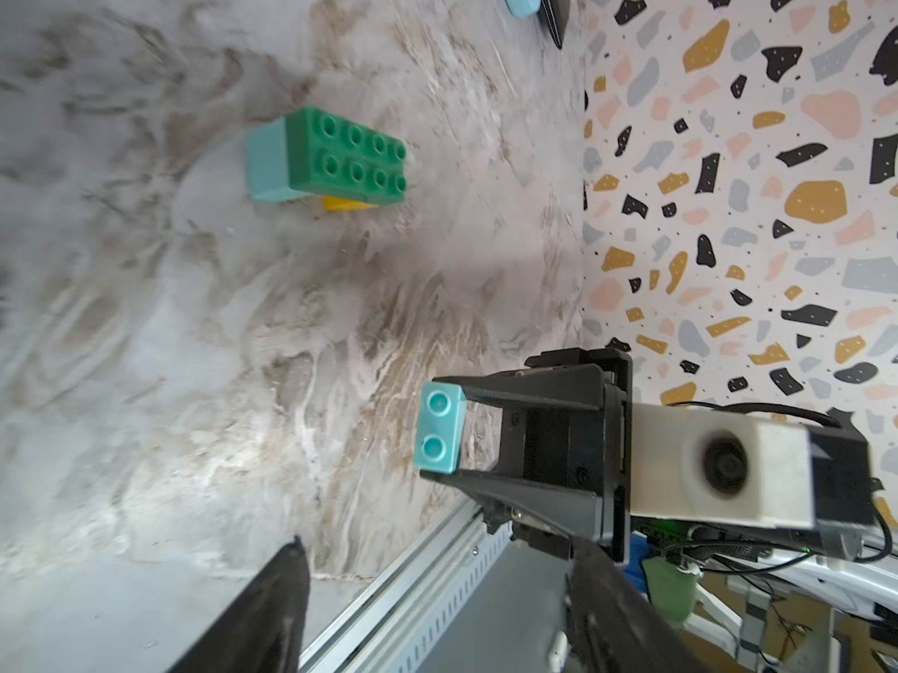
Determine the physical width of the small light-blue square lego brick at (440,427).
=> Around 1.8 cm across.
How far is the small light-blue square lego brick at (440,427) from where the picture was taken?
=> Close to 15.6 cm.
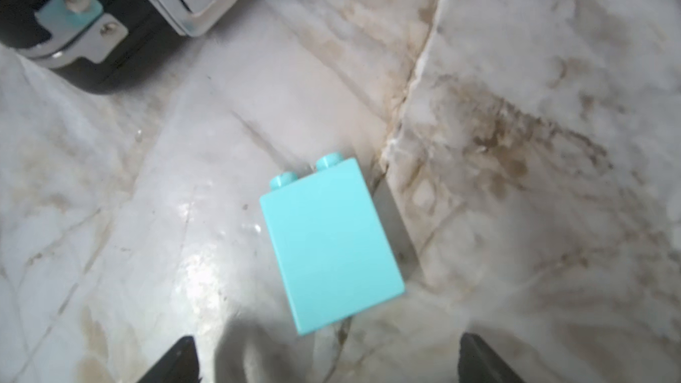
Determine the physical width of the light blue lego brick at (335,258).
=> Around 3.1 cm across.
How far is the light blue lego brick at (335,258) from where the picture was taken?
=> Close to 9.7 cm.
